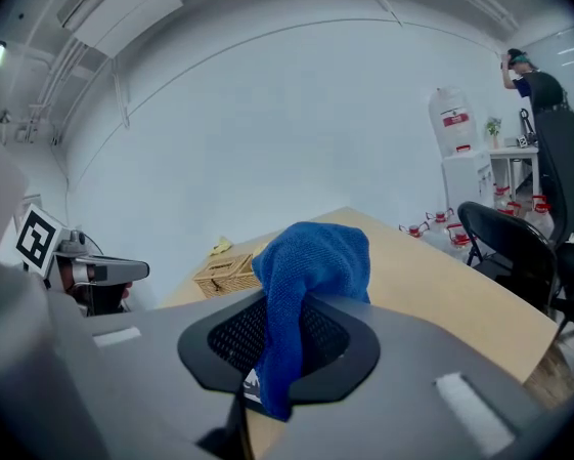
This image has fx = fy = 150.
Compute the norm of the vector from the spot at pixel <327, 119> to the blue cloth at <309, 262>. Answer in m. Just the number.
1.015

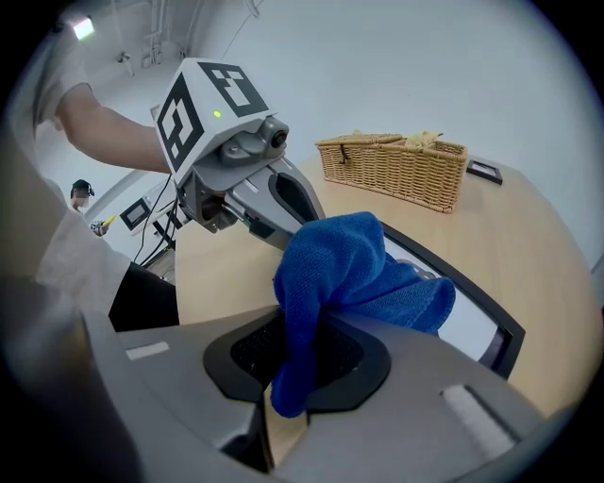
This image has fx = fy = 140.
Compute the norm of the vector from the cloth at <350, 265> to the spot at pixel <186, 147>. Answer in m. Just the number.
0.132

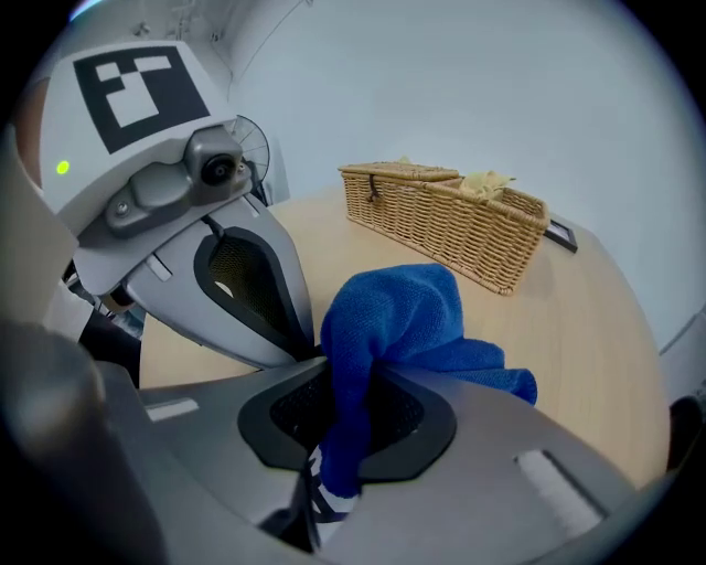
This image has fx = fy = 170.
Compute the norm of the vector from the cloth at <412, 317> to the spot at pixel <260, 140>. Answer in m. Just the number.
2.162

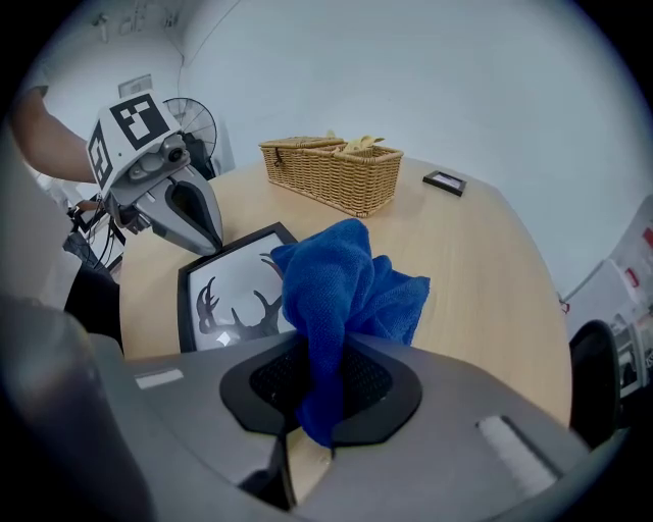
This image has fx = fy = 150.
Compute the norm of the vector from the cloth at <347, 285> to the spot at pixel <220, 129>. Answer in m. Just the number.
2.058

